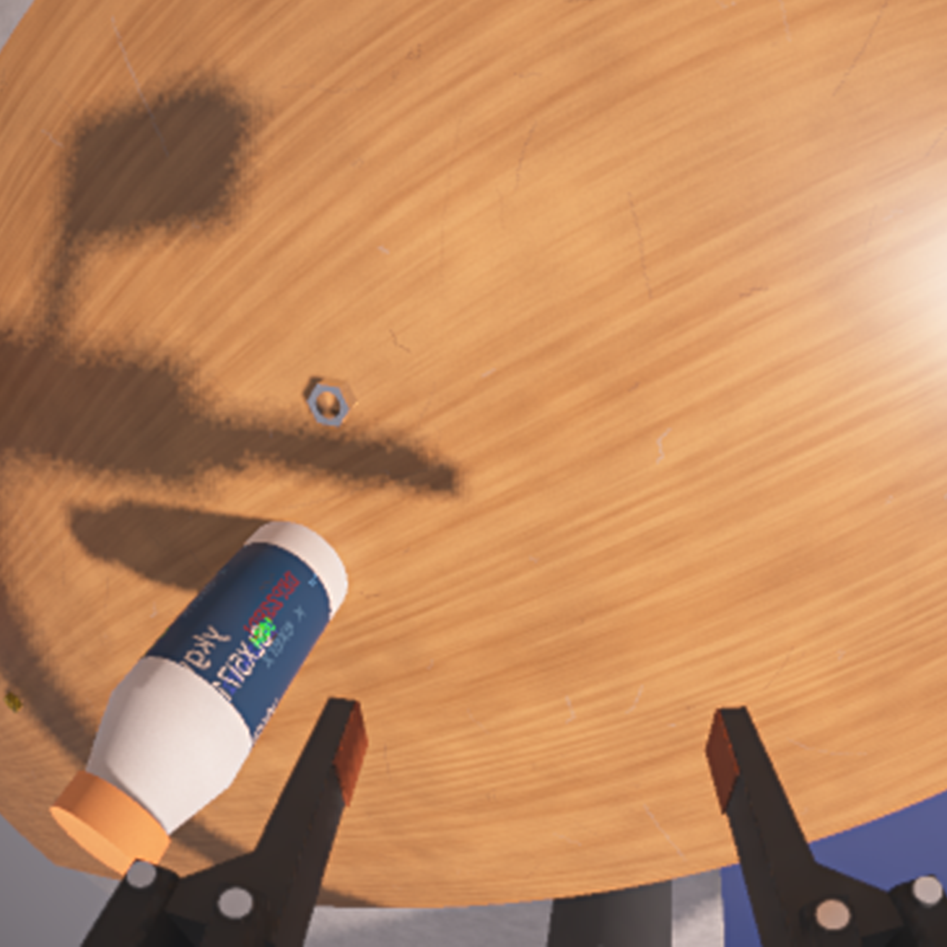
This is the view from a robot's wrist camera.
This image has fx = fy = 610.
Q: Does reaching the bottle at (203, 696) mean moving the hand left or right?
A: I'm going with left.
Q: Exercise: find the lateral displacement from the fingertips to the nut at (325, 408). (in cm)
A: About 6.8 centimeters left, I think.
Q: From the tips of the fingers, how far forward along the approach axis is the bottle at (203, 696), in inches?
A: Roughly 1.0 inches.
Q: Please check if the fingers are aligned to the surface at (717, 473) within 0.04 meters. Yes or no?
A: no
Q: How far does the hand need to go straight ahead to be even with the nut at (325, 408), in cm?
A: 9.8 centimeters in the pointing direction.
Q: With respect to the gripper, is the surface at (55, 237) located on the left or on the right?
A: Should be left.
